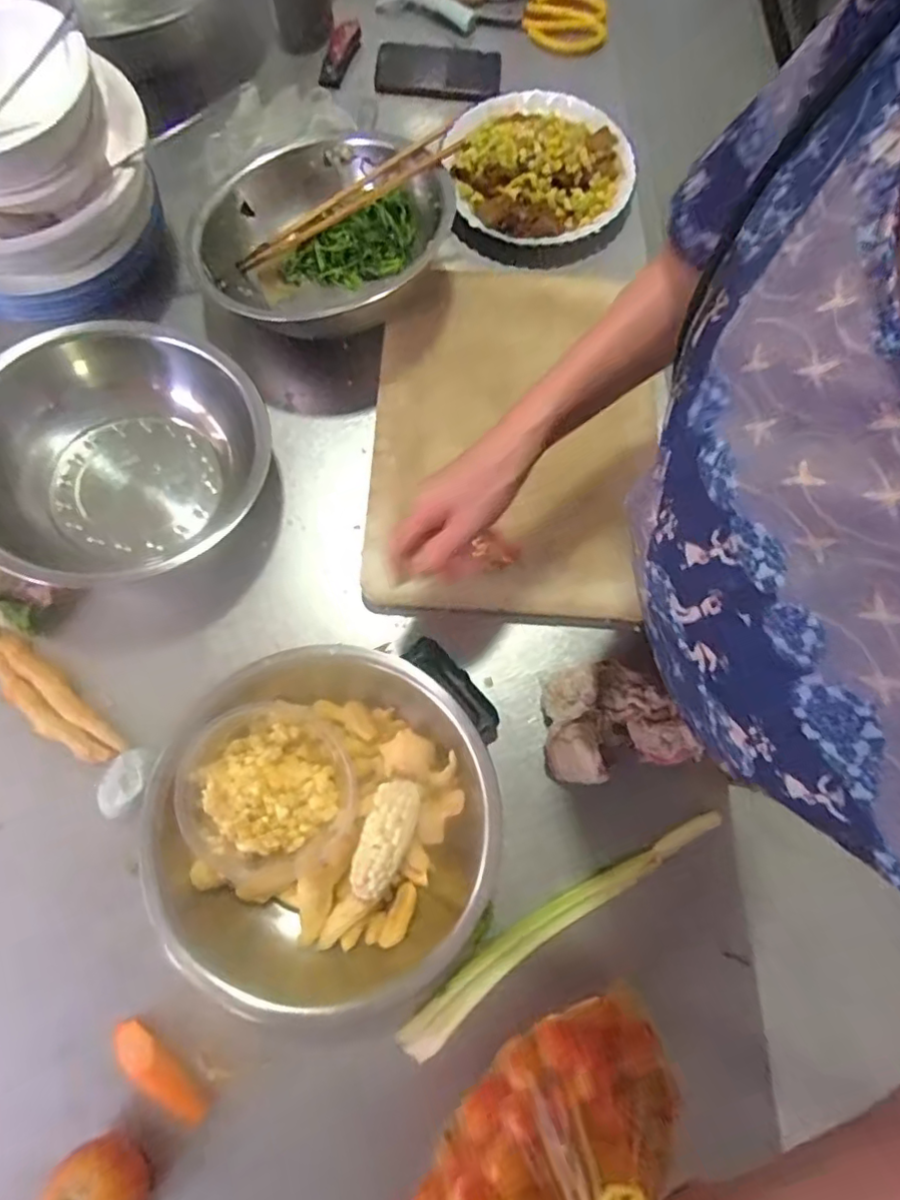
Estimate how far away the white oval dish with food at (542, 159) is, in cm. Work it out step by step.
Endpoints: (450, 168), (635, 168)
Actual size ≈ 21.9 cm
Size in the image = 635 - 450 = 185 px
Focal length ≈ 600 px
Distance = focal length * actual size / size in the image = 600 * 21.9 / 185 = 71.0 cm
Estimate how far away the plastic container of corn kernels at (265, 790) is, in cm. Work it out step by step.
Endpoints: (195, 861), (334, 729)
Actual size ≈ 16.7 cm
Size in the image = sqrt((334 - 195)^2 + (861 - 729)^2) = 192 px
Distance = focal length * actual size / size in the image = 600 * 16.7 / 192 = 52.2 cm
